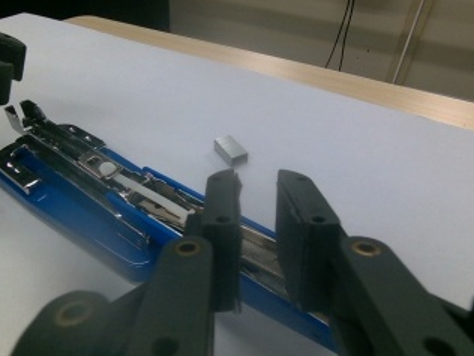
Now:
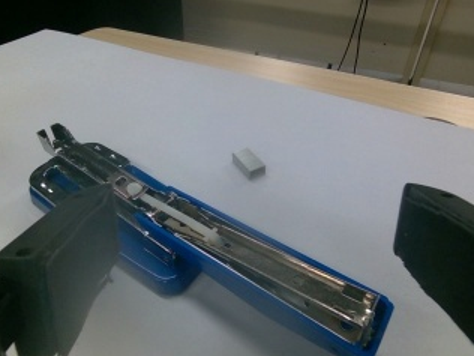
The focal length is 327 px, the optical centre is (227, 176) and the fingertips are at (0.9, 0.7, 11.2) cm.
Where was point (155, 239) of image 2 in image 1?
[128, 222]
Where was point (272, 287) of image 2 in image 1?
[252, 272]
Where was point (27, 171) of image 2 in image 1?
out of view
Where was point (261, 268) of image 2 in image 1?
[240, 250]
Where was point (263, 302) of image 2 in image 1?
[249, 290]
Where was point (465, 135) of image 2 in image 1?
[448, 132]
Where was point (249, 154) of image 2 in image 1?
[231, 141]
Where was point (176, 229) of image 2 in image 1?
[151, 210]
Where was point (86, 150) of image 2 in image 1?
[59, 130]
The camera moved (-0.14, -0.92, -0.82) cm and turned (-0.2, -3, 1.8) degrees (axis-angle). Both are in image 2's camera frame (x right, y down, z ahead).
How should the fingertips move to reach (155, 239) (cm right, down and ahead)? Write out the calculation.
Same point in image 1: (128, 222)
Lens distortion: small
Corrected for the turn = (128, 222) rotated by (0.2, 3, -1.8) degrees = (148, 223)
Disparity in y = 223 - 239 = -16 px
Pixels from centre = 223 - 176 = 47 px
Depth = (focal length * move down - pixels from centre * move ahead) / disparity = (327 * (-0.92) - 47 * (-0.82)) / (-16) = (-300.84 - (-38.54)) / (-16) = -262.3 / (-16) = 16.4 cm
Right of the camera = (x - centre x) * depth / focal length = (155 - 227) * 16.4 / 327 = -3.6 cm
Down from the camera = (y - centre y) * depth / focal length = (239 - 176) * 16.4 / 327 = 3.2 cm
From the fingertips = (right, down, depth) - fingertips = (-3.6, 3.2, 16.4) - (0.9, 0.7, 11.2) = (-4.5, 2.5, 5.2) cm
Between the fingers? no
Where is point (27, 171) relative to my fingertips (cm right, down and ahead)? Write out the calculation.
Same point in image 1: out of view, so can't triangulate
Estimated depth ~ 23.7 cm
Right of the camera = (x - centre x) * depth / focal length = (27 - 227) * 23.7 / 327 = -14.5 cm
Down from the camera = (y - centre y) * depth / focal length = (171 - 176) * 23.7 / 327 = -0.4 cm
From the fingertips = (right, down, depth) - fingertips = (-14.5, -0.4, 23.7) - (0.9, 0.7, 11.2) = (-15.4, -1.1, 12.5) cm
Between the fingers? no
